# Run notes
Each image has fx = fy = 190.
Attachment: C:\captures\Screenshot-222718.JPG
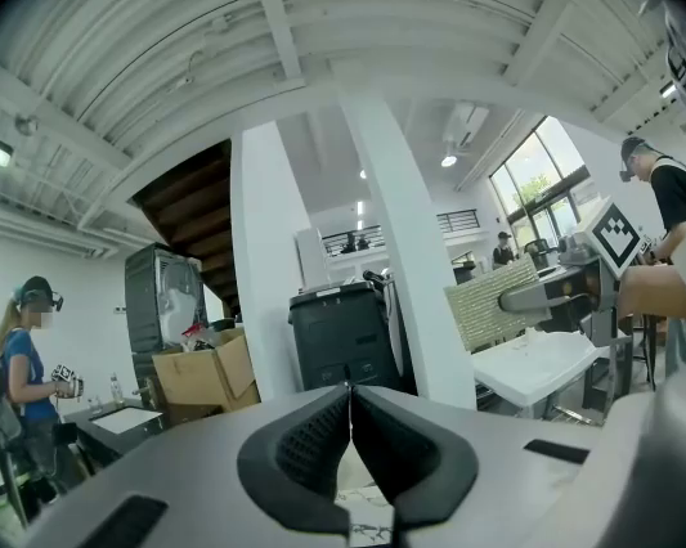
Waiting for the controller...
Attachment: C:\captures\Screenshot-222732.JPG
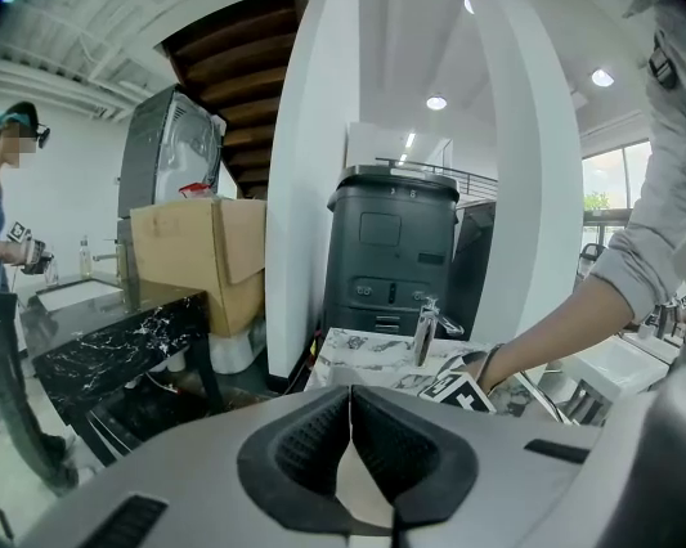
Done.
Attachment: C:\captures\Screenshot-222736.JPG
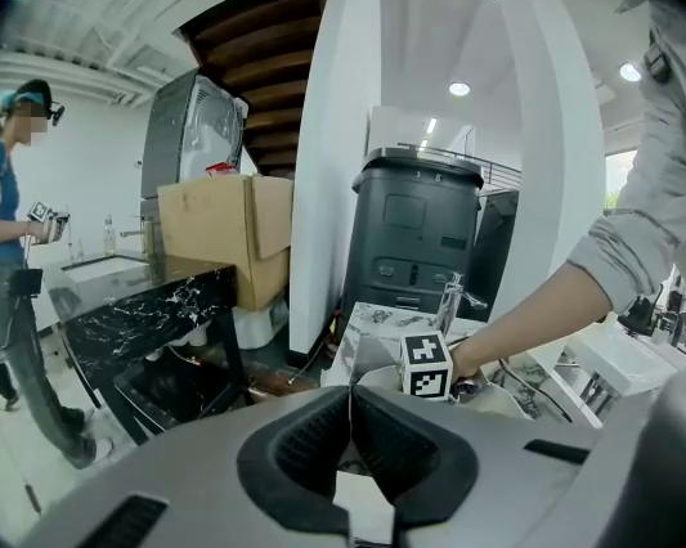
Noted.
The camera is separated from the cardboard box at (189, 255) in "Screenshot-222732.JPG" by 546 mm.
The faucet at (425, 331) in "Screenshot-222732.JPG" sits 406 mm from the camera.
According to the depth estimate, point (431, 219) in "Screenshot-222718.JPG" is 827 mm from the camera.
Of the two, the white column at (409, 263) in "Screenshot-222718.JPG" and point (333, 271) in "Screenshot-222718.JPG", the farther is point (333, 271) in "Screenshot-222718.JPG".
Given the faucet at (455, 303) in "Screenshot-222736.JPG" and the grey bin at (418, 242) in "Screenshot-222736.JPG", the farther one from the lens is the grey bin.
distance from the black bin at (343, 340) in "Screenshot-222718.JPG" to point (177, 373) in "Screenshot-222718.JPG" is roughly 956 mm
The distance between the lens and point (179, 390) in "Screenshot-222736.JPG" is 600 mm.
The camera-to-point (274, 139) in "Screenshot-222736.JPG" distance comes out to 2090 mm.
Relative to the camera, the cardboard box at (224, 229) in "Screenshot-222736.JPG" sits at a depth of 593 mm.
